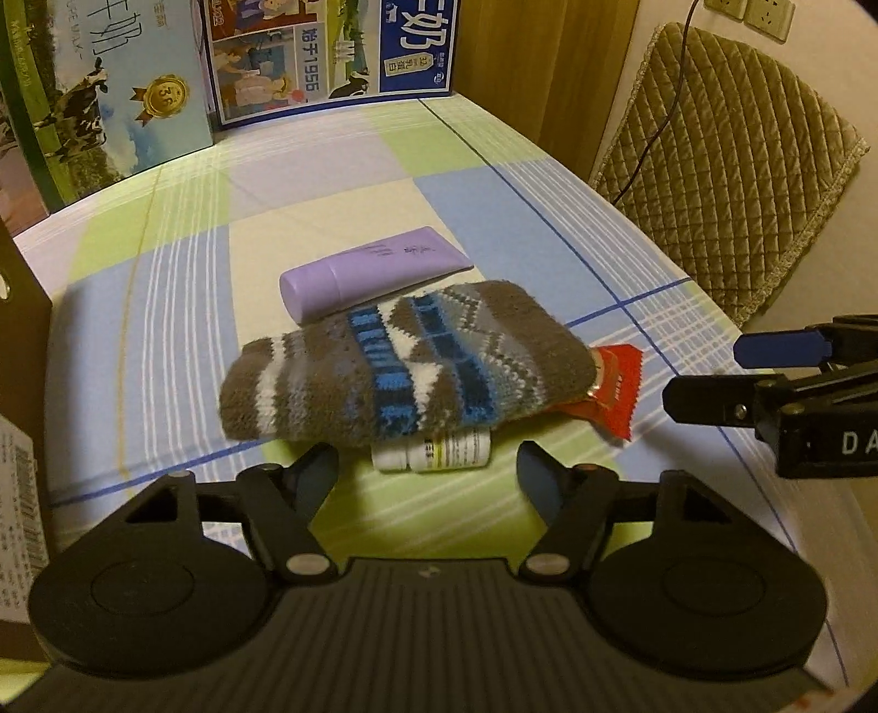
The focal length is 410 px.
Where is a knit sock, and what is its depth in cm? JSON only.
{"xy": [406, 362], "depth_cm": 14.8}
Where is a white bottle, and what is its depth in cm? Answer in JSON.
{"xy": [439, 453], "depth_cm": 15.3}
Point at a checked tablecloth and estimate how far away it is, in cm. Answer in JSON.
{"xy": [181, 307], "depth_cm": 21.2}
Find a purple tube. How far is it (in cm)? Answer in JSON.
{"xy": [368, 272], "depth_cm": 20.8}
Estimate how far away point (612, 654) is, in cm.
3.8
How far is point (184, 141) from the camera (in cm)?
31.6
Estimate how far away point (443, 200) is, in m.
0.29
